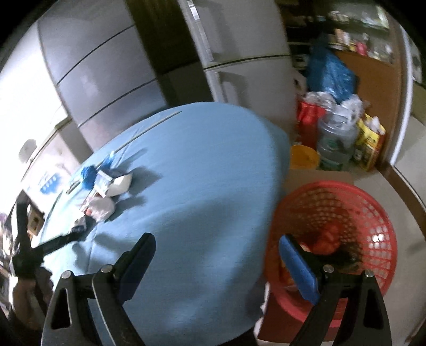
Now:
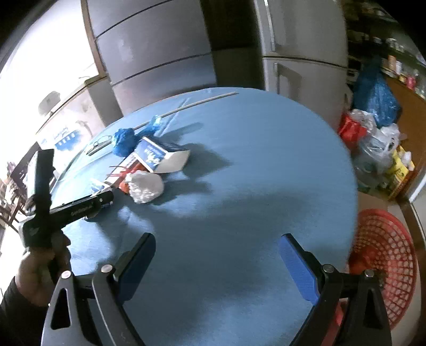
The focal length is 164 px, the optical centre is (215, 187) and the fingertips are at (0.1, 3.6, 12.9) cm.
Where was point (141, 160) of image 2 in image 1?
[97, 189]
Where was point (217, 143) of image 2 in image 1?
[155, 162]
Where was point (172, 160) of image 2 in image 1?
[119, 184]
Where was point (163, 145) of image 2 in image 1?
[111, 173]
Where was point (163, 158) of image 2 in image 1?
[110, 184]
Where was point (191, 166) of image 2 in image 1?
[134, 186]
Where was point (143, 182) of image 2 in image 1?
[99, 205]
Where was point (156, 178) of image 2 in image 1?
[107, 201]
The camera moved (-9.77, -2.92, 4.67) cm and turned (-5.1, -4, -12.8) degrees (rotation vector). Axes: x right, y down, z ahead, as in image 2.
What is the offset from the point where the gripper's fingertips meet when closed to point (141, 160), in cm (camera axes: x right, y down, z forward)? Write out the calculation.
Same point in image 1: (97, 189)
Lens distortion: too large to triangulate
Estimated depth ≈ 25.7 cm
Right of the camera ≈ -12.6 cm
Down from the camera ≈ -4.5 cm
Offset = (right, down, depth) - fingertips = (-12.6, -4.5, 25.7) - (0.1, 3.6, 12.9) = (-12.7, -8.1, 12.8) cm
Between the fingers? no
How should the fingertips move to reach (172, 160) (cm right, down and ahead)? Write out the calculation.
Same point in image 1: (119, 184)
Lens distortion: too large to triangulate
Estimated depth ≈ 24.9 cm
Right of the camera ≈ -6.7 cm
Down from the camera ≈ -4.1 cm
Offset = (right, down, depth) - fingertips = (-6.7, -4.1, 24.9) - (0.1, 3.6, 12.9) = (-6.8, -7.7, 12.0) cm
Between the fingers? no
